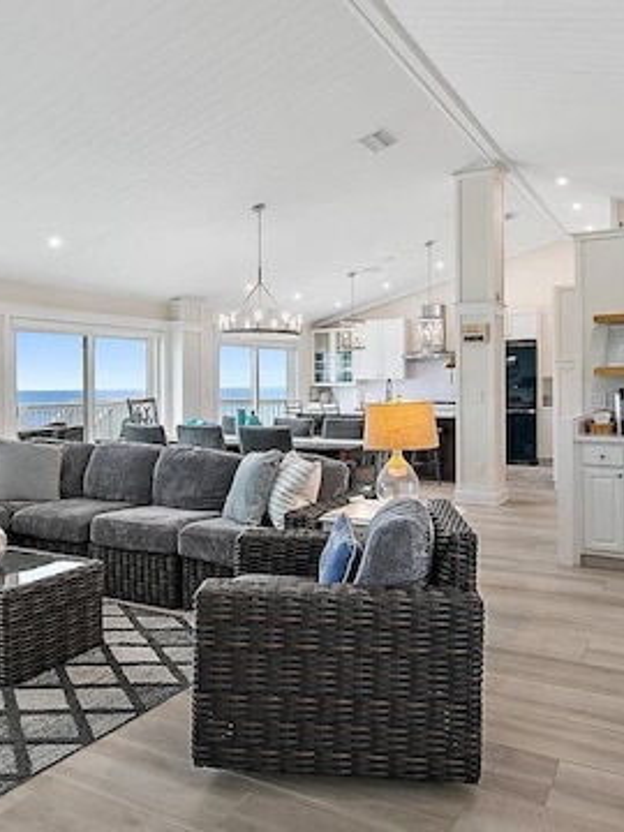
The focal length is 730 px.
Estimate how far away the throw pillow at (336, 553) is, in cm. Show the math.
Edges: (345, 514), (324, 584)
True span ≈ 25.1 cm
Apparent span = sqrt((345 - 324)^2 + (584 - 514)^2) = 73 px
Depth = focal length * true span / apparent span = 730 * 25.1 / 73 = 251.0 cm
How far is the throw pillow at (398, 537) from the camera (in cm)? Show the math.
Edges: (395, 498), (394, 587)
True span ≈ 28.7 cm
Apparent span = sqrt((395 - 394)^2 + (587 - 498)^2) = 89 px
Depth = focal length * true span / apparent span = 730 * 28.7 / 89 = 235.4 cm
